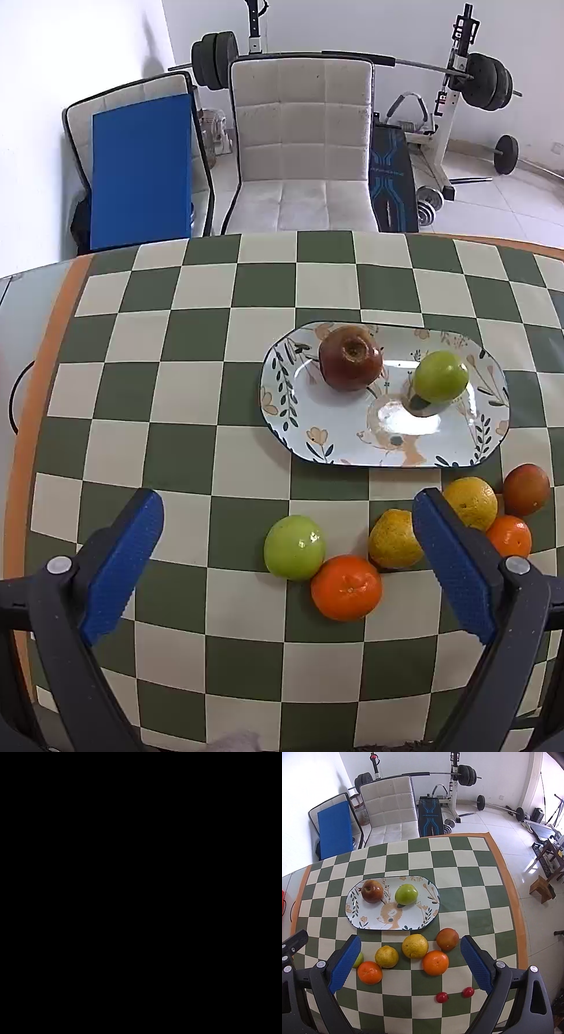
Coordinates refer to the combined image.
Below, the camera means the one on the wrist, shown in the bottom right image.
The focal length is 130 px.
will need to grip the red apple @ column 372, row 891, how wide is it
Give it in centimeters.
6.2 centimeters.
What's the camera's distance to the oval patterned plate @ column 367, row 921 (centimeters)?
36.1 centimeters.
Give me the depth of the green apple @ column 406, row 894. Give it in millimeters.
333 millimeters.
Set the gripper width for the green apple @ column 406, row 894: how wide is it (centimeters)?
6.1 centimeters.
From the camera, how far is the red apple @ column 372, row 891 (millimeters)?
339 millimeters.
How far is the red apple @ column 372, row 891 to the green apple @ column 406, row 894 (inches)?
3.5 inches.
